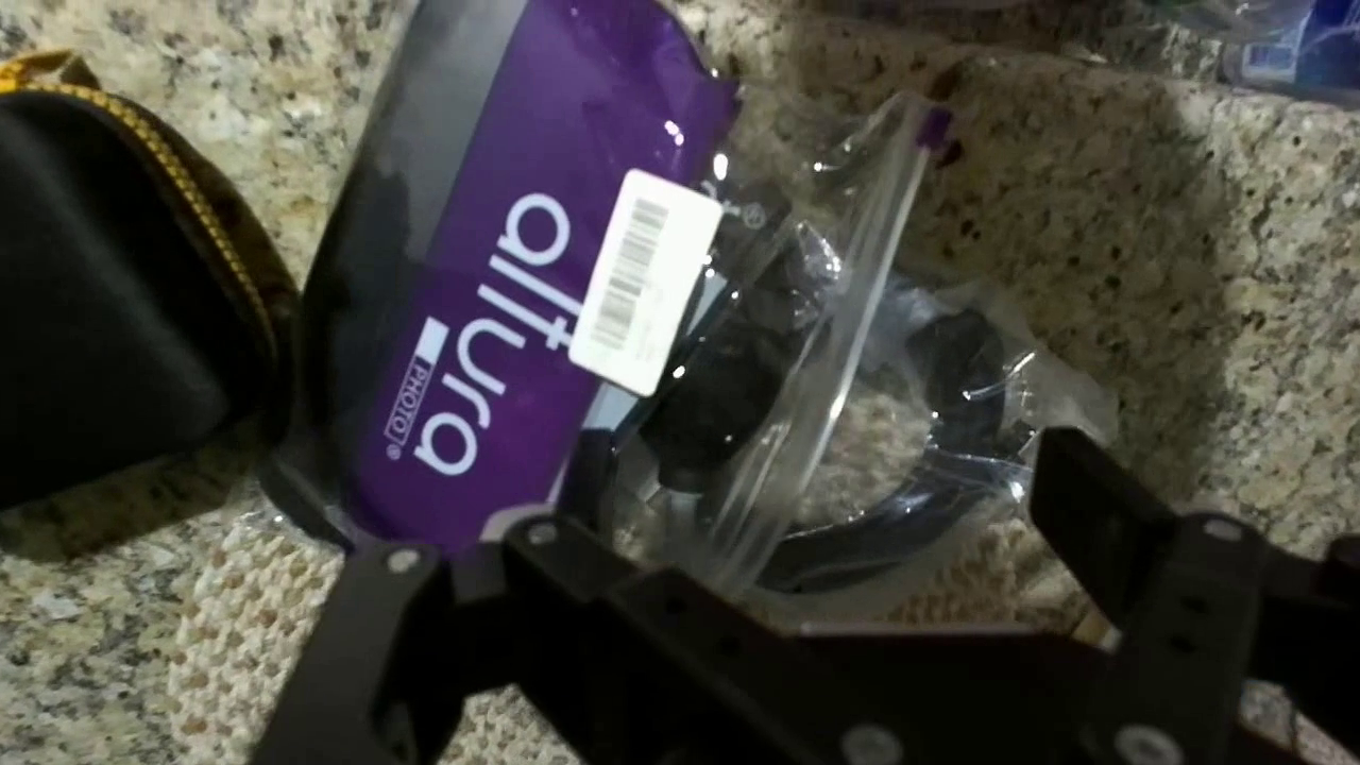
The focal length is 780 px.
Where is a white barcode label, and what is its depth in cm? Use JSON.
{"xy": [663, 221], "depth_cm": 18.8}
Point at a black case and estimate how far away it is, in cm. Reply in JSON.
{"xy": [149, 295], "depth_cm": 19.2}
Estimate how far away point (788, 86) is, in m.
0.25
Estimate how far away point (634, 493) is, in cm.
21.9
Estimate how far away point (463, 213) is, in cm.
20.3
